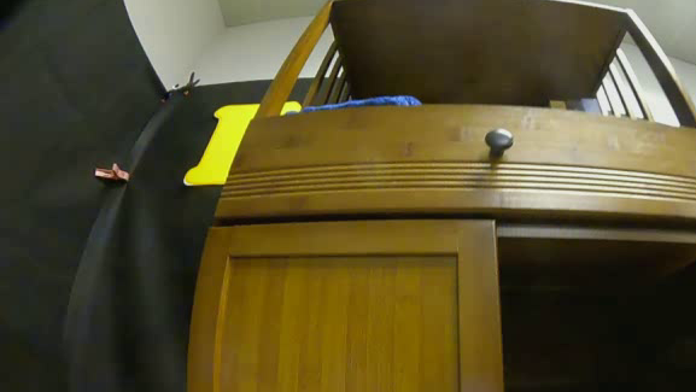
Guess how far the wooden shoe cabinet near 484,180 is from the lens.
348 millimetres
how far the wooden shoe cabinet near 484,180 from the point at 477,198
24 millimetres
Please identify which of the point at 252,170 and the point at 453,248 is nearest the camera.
the point at 453,248
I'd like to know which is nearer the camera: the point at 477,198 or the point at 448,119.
the point at 477,198
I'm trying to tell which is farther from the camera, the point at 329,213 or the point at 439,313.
the point at 329,213
